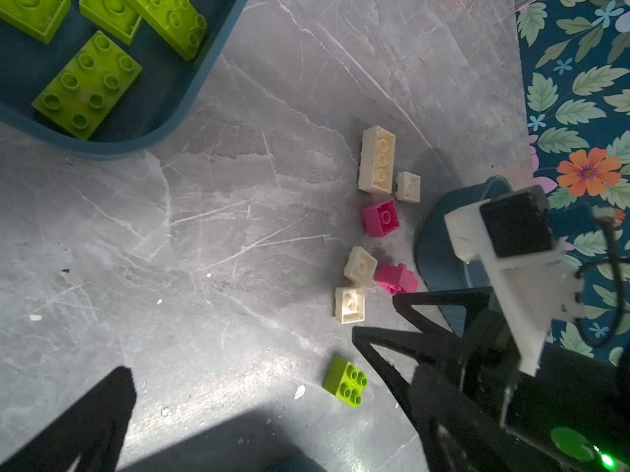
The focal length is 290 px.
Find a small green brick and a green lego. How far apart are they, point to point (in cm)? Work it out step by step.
Small green brick: at (347, 381), depth ≈ 27.1 cm
Green lego: at (98, 75), depth ≈ 18.3 cm
Gap in the image plane ≈ 29.3 cm
Depth gap = 27.1 − 18.3 = 8.8 cm
Total distance = √(gap in the image plane² + depth gap²) = √(29.3² + 8.8²) = 30.6 cm
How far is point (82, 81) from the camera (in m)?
0.178
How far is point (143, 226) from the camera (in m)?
0.203
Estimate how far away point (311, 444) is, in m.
0.266
